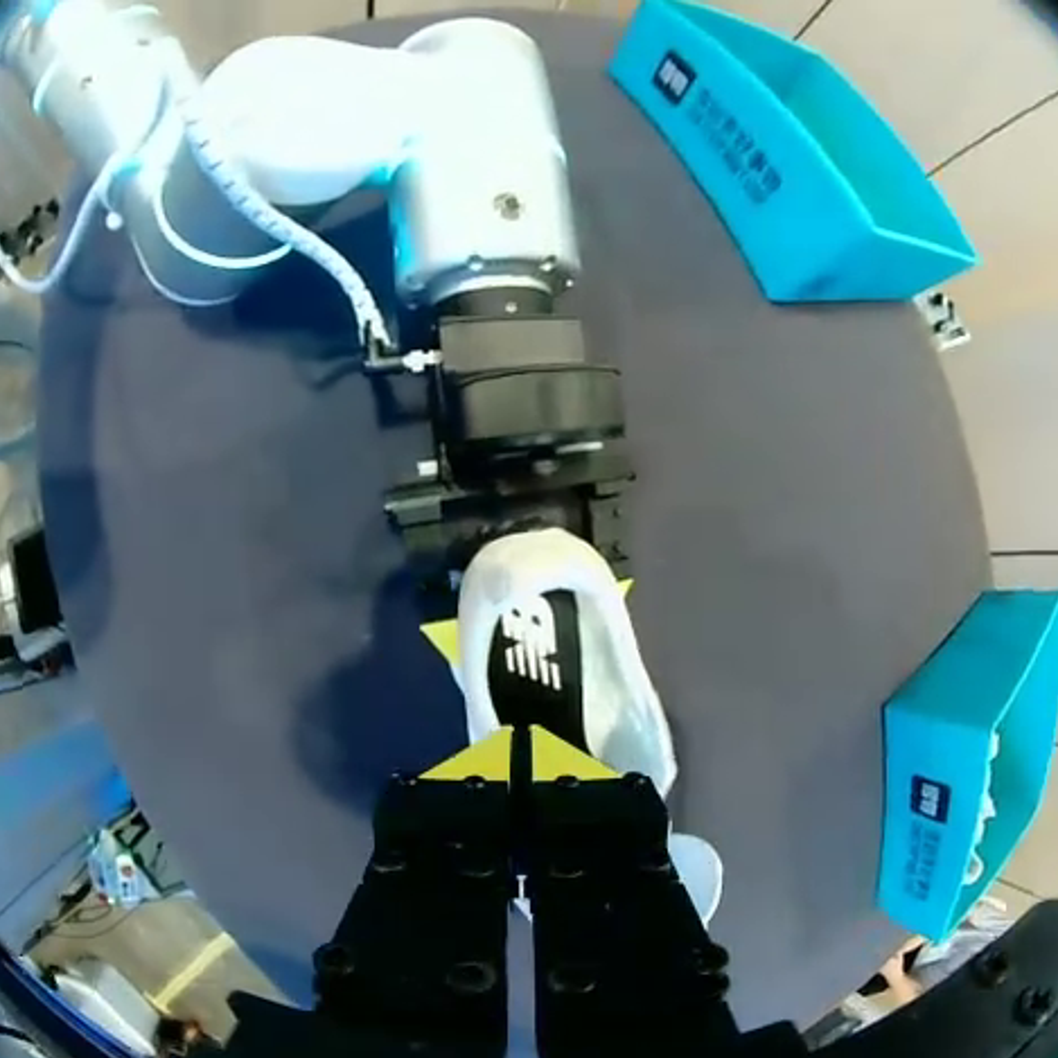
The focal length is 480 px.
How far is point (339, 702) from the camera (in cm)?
27.3
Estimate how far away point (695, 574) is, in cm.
32.1
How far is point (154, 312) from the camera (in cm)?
24.7
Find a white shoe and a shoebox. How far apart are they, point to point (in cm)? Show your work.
White shoe: pixel (578, 677), depth ≈ 26.3 cm
Shoebox: pixel (835, 215), depth ≈ 23.1 cm
Offset across the image ≈ 38.7 cm
Depth offset = 26.3 - 23.1 = 3.2 cm
Total distance = √(offset across the image² + depth offset²) = √(38.7² + 3.2²) = 38.8 cm
